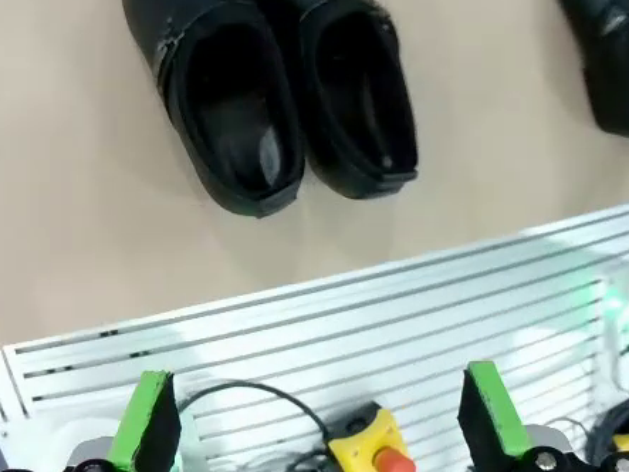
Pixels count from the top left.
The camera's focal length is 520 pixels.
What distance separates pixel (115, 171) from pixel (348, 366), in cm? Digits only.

35.0

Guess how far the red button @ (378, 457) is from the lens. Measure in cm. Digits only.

52.9

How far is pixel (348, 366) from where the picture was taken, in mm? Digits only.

580

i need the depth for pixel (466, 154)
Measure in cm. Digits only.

42.8

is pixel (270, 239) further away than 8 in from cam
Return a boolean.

True

